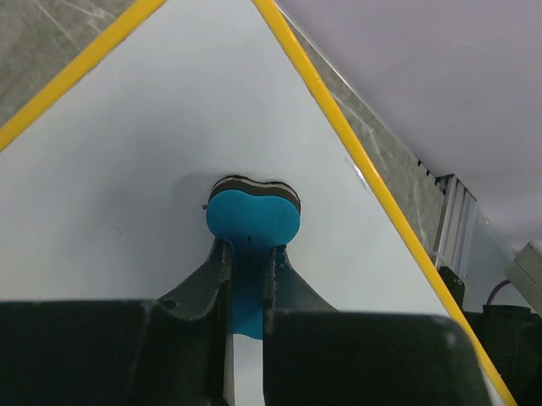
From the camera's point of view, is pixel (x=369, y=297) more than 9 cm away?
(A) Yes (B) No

A

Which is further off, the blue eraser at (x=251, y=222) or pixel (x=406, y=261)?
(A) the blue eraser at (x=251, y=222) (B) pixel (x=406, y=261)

B

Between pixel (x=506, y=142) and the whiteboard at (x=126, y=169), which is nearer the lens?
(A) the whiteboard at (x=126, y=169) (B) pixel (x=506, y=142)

A

